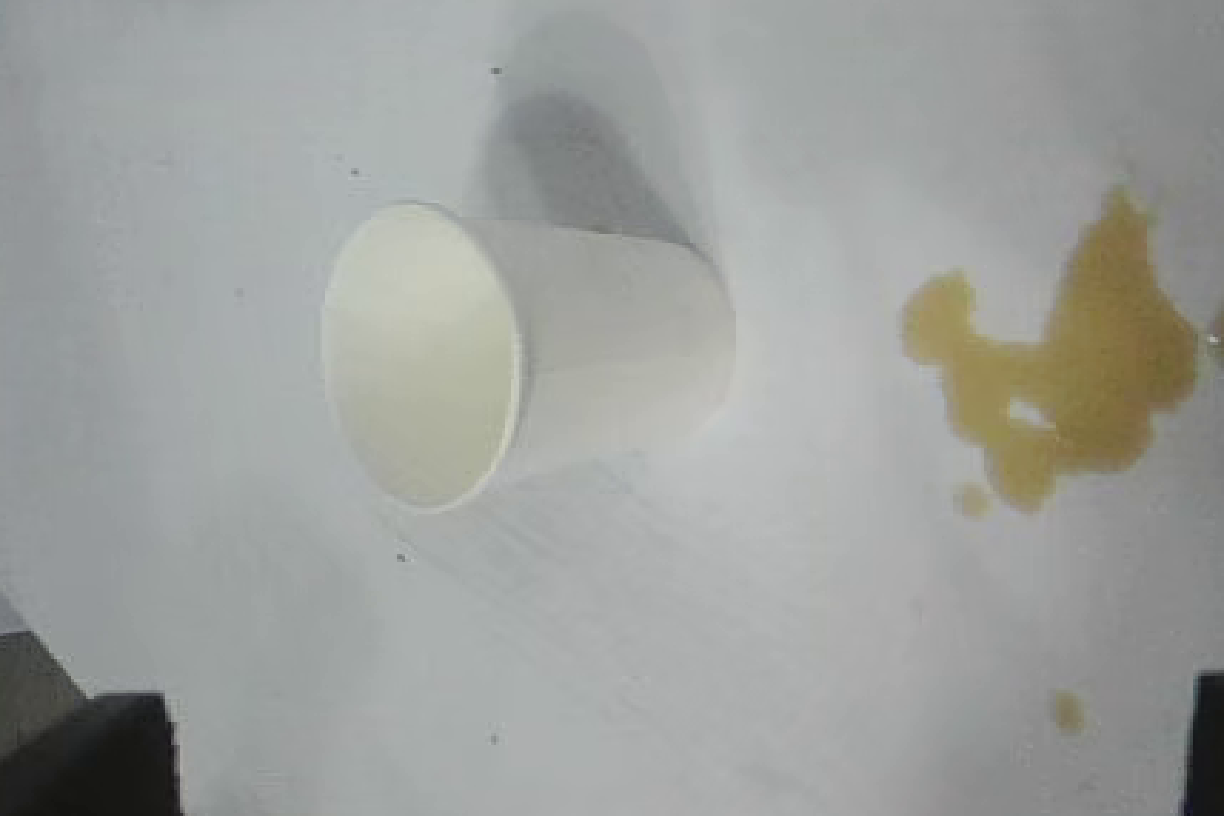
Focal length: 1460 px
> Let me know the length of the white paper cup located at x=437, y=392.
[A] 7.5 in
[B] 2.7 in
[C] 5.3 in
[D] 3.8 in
[D] 3.8 in
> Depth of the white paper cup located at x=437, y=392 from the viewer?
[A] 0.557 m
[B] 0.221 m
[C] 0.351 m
[C] 0.351 m
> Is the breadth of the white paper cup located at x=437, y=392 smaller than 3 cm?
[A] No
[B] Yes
[A] No
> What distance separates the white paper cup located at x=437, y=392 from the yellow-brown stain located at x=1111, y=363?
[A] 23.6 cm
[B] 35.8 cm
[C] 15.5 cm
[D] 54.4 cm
[C] 15.5 cm
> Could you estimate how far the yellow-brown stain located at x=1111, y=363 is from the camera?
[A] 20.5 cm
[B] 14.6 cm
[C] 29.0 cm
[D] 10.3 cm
[C] 29.0 cm
